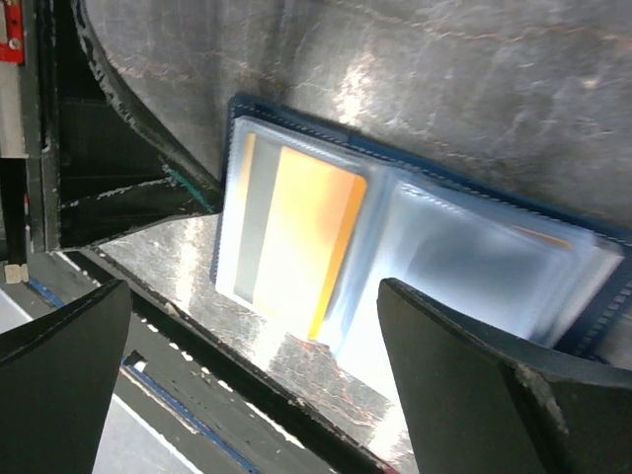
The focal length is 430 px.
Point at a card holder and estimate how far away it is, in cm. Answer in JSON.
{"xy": [566, 267], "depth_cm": 13.4}
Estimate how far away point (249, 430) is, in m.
0.283
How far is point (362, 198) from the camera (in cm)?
15.7
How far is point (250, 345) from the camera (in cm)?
24.9
